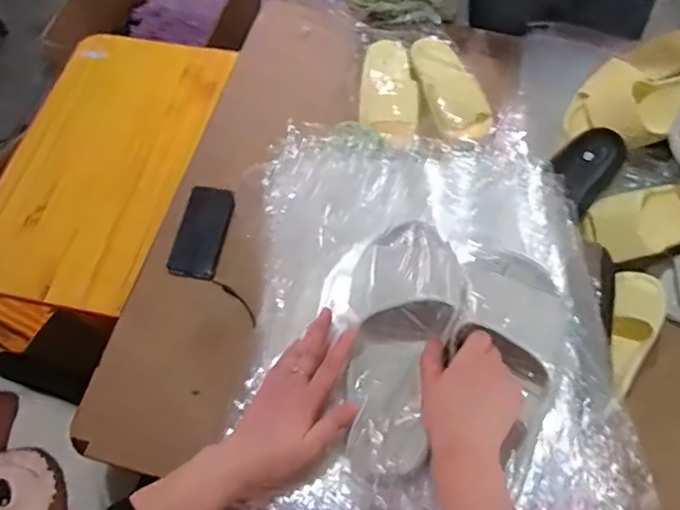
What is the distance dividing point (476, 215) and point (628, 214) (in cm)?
39.2

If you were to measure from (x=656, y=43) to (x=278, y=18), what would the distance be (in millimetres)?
734

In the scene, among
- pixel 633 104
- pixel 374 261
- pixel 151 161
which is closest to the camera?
pixel 374 261

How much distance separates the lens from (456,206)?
2.181ft

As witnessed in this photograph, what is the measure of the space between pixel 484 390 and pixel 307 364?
0.17m

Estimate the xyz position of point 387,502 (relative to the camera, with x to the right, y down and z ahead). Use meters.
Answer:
(0.044, 0.227, 0.521)

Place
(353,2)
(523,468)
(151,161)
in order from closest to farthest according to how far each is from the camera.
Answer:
1. (523,468)
2. (151,161)
3. (353,2)

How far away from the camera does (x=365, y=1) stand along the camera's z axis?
3.978 ft

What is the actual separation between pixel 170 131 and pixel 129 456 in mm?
604

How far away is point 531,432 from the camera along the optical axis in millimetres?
542

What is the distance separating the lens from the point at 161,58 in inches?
45.70

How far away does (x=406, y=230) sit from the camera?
2.102 feet

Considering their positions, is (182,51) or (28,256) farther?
(182,51)

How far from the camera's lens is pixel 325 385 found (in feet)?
1.79

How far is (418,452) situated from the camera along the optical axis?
530 mm

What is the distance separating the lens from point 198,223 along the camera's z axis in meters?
0.95

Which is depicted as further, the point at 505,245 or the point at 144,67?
the point at 144,67

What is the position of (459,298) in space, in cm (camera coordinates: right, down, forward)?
(11.7, 4.3, 55.4)

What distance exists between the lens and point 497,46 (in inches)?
46.28

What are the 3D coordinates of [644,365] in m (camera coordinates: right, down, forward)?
(0.464, 0.169, 0.866)

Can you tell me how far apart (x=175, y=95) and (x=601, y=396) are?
0.94 metres

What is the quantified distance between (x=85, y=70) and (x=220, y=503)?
0.98 metres

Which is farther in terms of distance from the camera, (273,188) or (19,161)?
(19,161)
